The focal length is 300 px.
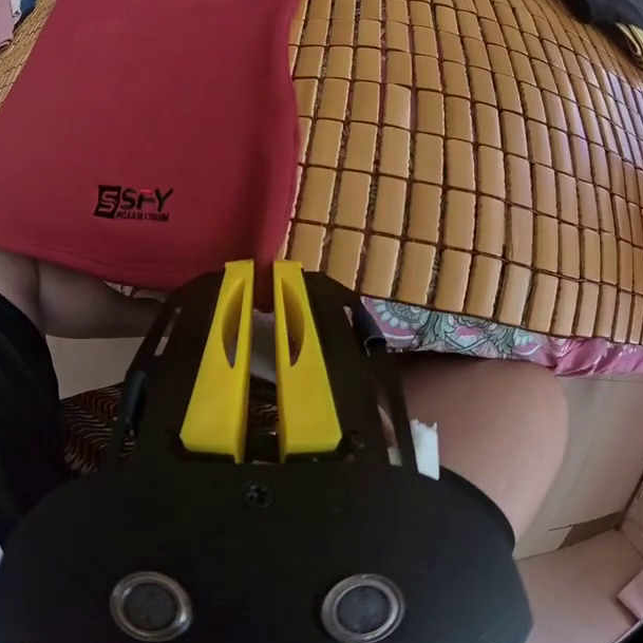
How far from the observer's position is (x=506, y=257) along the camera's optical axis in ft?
0.604

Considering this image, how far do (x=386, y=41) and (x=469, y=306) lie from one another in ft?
0.713

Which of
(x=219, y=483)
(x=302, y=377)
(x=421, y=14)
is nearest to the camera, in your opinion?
(x=219, y=483)

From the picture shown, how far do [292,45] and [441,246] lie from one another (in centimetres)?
20.4

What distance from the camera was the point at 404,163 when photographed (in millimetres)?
181

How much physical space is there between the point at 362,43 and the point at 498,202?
165mm

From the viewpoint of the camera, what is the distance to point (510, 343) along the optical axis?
20.8 cm

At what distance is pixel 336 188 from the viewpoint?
0.187 meters

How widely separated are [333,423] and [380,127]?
19.8 centimetres

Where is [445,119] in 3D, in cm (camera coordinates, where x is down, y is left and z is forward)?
(-14.0, -9.9, 17.8)

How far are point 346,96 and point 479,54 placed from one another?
0.136 m

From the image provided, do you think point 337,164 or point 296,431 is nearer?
point 296,431

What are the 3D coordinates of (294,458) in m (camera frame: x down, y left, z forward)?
(0.031, 0.005, 0.064)

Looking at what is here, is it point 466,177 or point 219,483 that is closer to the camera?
point 219,483

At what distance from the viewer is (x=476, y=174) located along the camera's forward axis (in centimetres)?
18.0

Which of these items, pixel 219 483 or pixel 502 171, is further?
pixel 502 171

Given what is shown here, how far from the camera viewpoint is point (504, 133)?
0.577ft

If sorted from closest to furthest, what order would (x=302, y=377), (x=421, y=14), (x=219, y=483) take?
(x=219, y=483) → (x=302, y=377) → (x=421, y=14)

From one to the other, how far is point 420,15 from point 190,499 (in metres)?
0.345

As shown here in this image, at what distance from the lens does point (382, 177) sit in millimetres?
182

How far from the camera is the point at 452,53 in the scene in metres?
0.172

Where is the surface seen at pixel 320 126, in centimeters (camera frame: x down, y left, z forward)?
(-13.6, -0.4, 18.1)

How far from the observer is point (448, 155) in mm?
179
